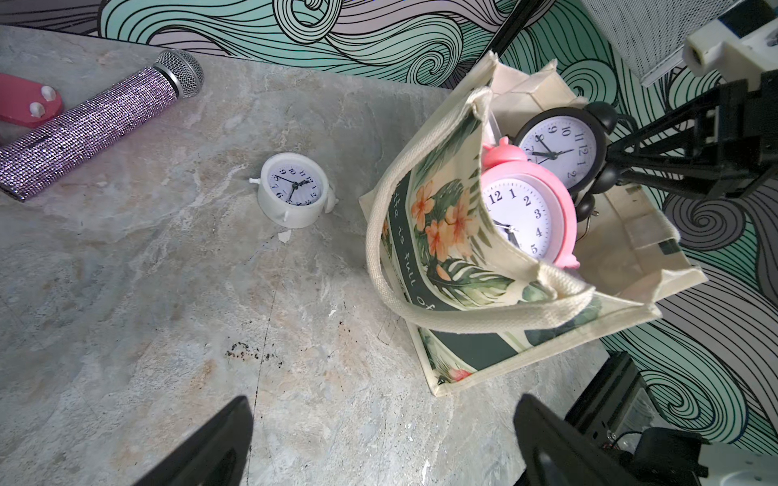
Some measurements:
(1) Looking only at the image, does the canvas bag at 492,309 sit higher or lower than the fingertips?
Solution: Higher.
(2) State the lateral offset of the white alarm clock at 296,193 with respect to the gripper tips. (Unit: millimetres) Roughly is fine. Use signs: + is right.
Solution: -114
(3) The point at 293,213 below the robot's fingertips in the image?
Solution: Nope.
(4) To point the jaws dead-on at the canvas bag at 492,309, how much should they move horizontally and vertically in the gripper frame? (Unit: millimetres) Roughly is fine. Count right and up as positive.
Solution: (79, -39)
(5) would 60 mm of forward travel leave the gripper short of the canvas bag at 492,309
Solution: Yep.
